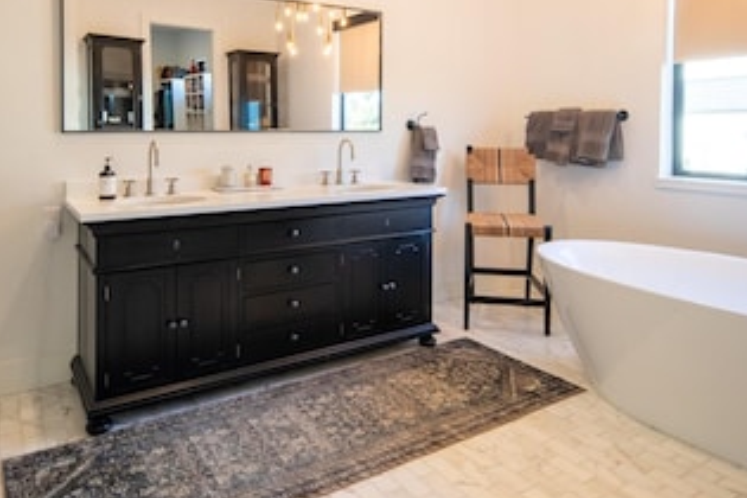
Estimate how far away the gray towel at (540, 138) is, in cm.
374.2
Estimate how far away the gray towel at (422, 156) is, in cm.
366.4
